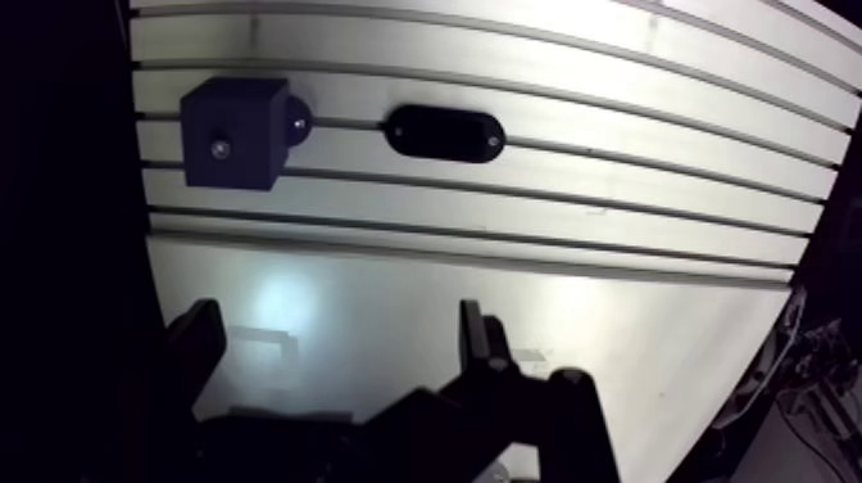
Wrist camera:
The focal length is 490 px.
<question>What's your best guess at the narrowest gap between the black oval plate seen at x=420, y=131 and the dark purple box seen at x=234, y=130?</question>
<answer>81 mm</answer>
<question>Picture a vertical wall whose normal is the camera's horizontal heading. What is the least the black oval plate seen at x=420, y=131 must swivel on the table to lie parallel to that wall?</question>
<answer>6°</answer>
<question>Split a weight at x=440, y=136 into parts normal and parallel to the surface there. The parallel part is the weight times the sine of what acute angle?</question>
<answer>11°</answer>
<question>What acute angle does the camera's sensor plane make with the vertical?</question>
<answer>61°</answer>
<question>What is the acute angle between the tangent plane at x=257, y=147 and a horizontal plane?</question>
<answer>3°</answer>
